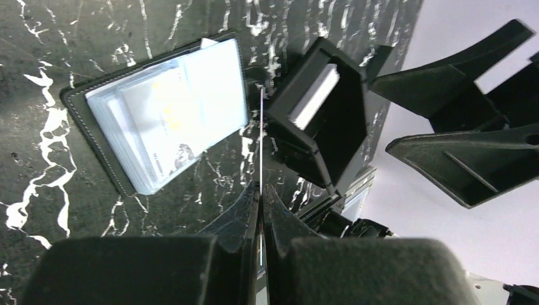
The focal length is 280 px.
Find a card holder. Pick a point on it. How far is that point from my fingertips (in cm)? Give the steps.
Where the fingertips would meet: at (260, 187), depth: about 14.9 cm
Card holder: at (94, 101), depth: about 18.1 cm
Forward = object depth - fingertip depth = 18.1 - 14.9 = 3.2 cm
Right of the fingertips: about -11.1 cm
Down from the fingertips: about -5.3 cm
Distance = sqrt(forward^2 + right^2 + down^2) = sqrt(3.2^2 + (-11.1)^2 + (-5.3)^2) = 12.7 cm
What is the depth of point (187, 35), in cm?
22.8
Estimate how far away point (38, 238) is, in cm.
20.1
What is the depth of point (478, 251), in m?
0.69
